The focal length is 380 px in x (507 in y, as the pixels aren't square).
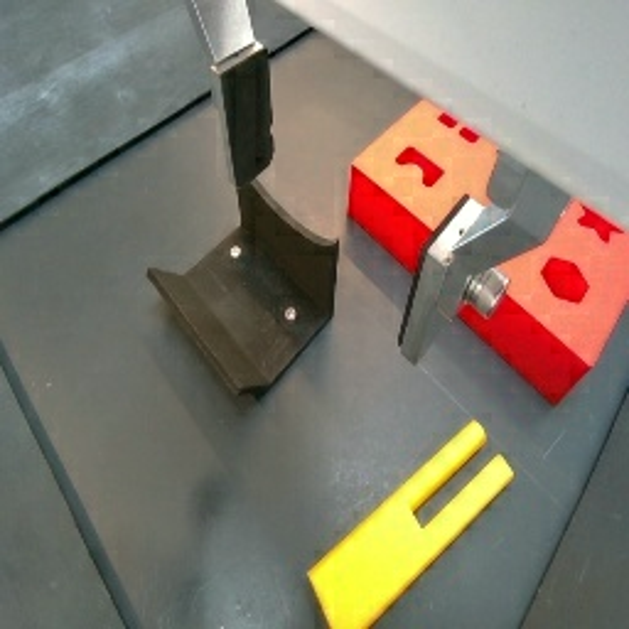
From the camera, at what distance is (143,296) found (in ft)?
1.165

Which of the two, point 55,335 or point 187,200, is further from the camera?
point 187,200

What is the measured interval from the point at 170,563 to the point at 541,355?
296 mm

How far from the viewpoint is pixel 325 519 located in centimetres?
27.1

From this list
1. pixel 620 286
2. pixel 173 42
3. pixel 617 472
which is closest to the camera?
pixel 617 472

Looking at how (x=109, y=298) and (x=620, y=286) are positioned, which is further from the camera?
(x=109, y=298)

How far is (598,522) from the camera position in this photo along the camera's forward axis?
25.3 centimetres

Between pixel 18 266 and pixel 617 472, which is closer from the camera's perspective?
pixel 617 472

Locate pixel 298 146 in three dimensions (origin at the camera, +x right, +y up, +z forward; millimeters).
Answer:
(-10, 148, 449)

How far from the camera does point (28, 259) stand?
37.3 cm

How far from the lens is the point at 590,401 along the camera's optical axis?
0.311m

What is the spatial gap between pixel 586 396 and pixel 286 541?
0.846ft

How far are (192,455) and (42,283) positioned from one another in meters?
0.205

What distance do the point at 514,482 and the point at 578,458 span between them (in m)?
0.055

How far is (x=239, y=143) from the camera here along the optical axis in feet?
0.579

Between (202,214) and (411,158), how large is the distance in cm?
21.6

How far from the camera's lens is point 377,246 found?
382mm

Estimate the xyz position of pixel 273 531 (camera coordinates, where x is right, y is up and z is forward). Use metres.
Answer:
(-0.023, -0.114, 0.268)

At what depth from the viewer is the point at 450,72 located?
0.063m

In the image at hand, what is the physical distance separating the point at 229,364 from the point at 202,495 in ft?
0.240

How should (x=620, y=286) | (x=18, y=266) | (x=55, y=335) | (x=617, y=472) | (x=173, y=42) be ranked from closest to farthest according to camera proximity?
(x=617, y=472) < (x=620, y=286) < (x=55, y=335) < (x=18, y=266) < (x=173, y=42)

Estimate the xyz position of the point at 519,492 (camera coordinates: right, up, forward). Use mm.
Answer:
(156, -98, 280)

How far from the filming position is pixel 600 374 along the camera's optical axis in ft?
1.055
